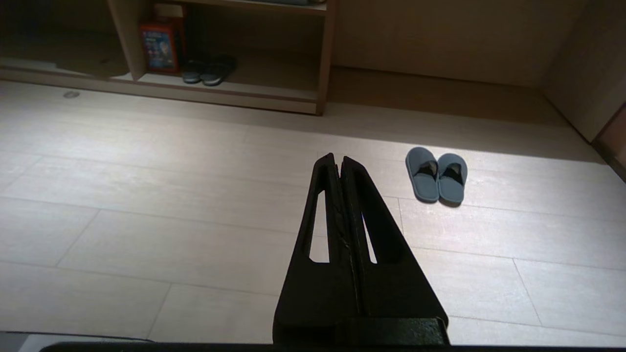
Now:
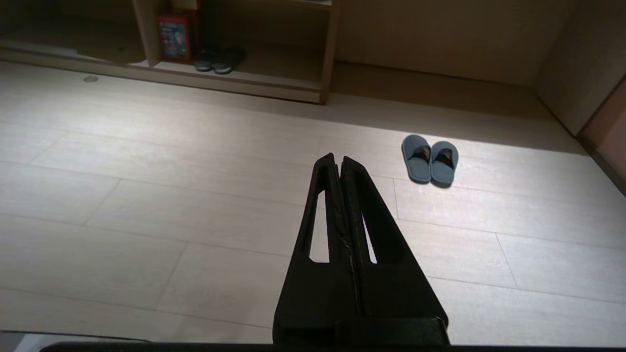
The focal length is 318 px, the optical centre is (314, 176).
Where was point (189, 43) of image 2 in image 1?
[175, 53]
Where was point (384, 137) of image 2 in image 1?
[386, 150]
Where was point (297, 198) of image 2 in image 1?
[293, 225]
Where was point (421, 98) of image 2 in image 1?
[424, 104]
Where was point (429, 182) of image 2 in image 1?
[437, 200]
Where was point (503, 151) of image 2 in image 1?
[514, 162]
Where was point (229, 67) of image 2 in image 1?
[218, 78]
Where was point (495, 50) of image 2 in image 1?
[501, 51]
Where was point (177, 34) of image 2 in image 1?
[162, 44]
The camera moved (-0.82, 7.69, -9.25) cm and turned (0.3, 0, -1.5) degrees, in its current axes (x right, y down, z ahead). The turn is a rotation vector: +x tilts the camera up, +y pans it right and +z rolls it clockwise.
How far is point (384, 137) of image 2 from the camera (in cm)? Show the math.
Match in image 1: (386, 150)
Lens distortion: small
Without the rotation = (386, 150) rotated by (-0.3, 0, 1.5) degrees = (387, 154)
Shift in y = 154 - 137 = 17 px
Pixels from centre = 154 - 176 = -22 px
Depth = (focal length * move down - pixels from centre * move ahead) / shift = (318 * 7.69 - (-22) * (-9.25)) / 17 = (2445.42 - 203.5) / 17 = 2241.92 / 17 = 131.9 cm
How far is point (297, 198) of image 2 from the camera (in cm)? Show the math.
Match in image 1: (293, 225)
Lens distortion: small
Without the rotation = (293, 225) rotated by (-0.3, 0, 1.5) degrees = (292, 226)
Shift in y = 226 - 198 = 28 px
Pixels from centre = 226 - 176 = 50 px
Depth = (focal length * move down - pixels from centre * move ahead) / shift = (318 * 7.69 - 50 * (-9.25)) / 28 = (2445.42 - (-462.5)) / 28 = 2907.92 / 28 = 103.9 cm
